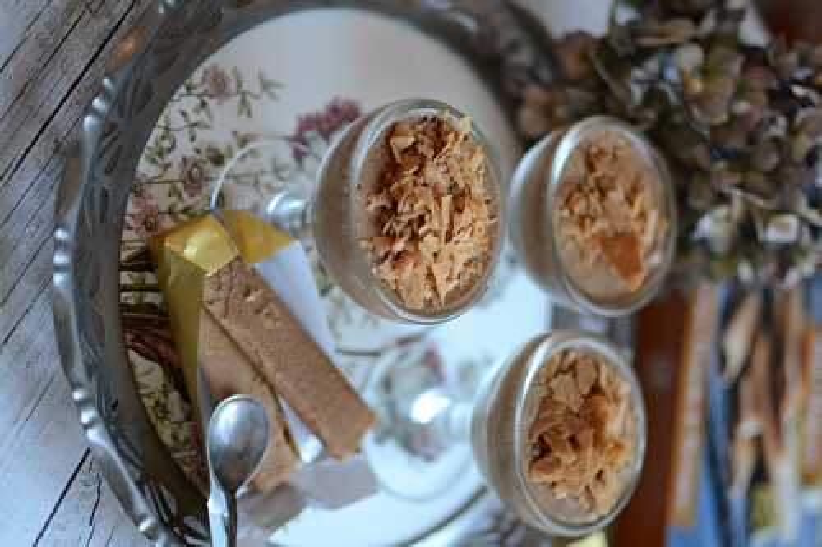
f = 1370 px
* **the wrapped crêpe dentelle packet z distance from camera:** 46.3 cm.
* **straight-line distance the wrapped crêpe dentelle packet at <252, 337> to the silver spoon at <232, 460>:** 4.3 cm.
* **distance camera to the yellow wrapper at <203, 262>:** 44.6 cm.
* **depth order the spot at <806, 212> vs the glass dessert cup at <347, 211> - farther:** The spot at <806, 212>.
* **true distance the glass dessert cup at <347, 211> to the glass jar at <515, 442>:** 10.4 cm.
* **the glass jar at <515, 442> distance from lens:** 48.1 cm.
